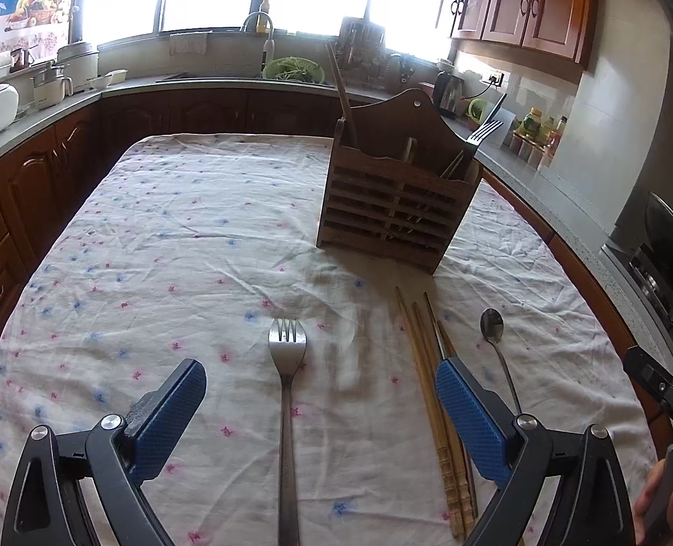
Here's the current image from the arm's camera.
Please give distance of the surface at (265, 258) from the surface at (132, 303). Use a full sentence.
Answer:
The vector from the surface at (265, 258) to the surface at (132, 303) has a length of 13.8 centimeters.
How far is it from the surface at (291, 85) over to the surface at (62, 267)? Use a full sentence.
Answer:
Measured in 3D, the distance from the surface at (291, 85) to the surface at (62, 267) is 112.1 centimeters.
What's the camera depth reading for the surface at (291, 85)? Use a full sentence.
Answer:
The camera is separated from the surface at (291, 85) by 102.7 centimeters.
How far is the surface at (119, 369) from the surface at (185, 231)? Use a full sentence.
Answer:
The distance separating the surface at (119, 369) and the surface at (185, 231) is roughly 17.5 centimeters.
Please report the distance between the lens and the surface at (265, 258). Use a full sentence.
Answer:
The estimated depth of the surface at (265, 258) from the camera is 29.2 centimeters.
I need to know: is the surface at (132, 303) over 9 centimeters from the camera?
Answer:
yes
